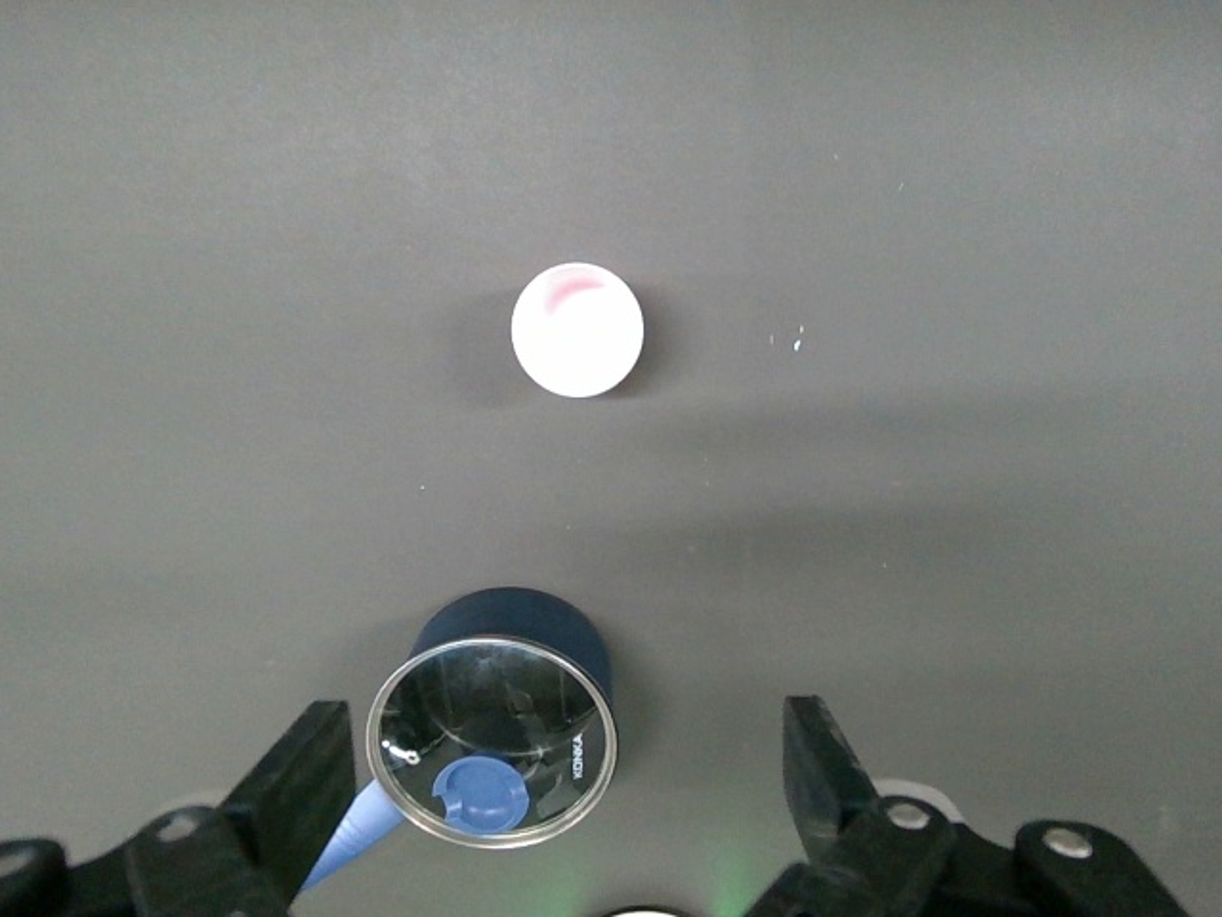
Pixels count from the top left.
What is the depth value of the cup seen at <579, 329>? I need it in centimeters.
I'd estimate 45.5 centimeters.
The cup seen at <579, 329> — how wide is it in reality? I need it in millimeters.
I'd estimate 78 millimeters.
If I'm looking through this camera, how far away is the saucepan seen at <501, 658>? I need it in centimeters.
Roughly 51.4 centimeters.
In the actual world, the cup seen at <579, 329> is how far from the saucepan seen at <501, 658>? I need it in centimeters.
My estimate is 23.2 centimeters.
